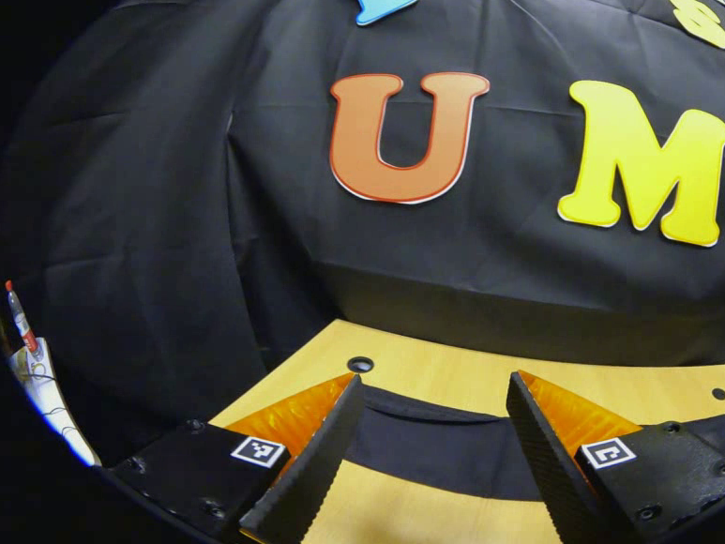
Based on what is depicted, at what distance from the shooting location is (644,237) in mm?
327

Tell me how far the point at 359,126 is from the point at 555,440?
612 mm

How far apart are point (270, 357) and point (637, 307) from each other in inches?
36.18

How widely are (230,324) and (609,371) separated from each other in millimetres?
916

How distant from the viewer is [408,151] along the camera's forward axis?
19.95 inches

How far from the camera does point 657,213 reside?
300 millimetres

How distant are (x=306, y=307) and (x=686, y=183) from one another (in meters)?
0.897

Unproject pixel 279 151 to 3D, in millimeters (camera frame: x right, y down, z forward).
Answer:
(-200, -294, 609)

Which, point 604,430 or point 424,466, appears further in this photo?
point 424,466

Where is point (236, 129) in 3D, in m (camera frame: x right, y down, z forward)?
(-0.338, -0.378, 0.625)

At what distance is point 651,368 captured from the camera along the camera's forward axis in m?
0.404

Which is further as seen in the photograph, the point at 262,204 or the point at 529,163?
the point at 262,204

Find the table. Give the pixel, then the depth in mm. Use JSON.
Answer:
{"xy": [446, 375], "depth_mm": 542}

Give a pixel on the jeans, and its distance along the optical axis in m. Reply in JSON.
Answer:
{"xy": [437, 445], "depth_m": 0.378}

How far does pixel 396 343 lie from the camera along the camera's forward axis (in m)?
0.654

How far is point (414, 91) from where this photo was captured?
465 millimetres

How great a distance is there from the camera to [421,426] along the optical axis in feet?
1.378

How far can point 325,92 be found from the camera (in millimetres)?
556

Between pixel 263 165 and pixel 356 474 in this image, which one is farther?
pixel 263 165
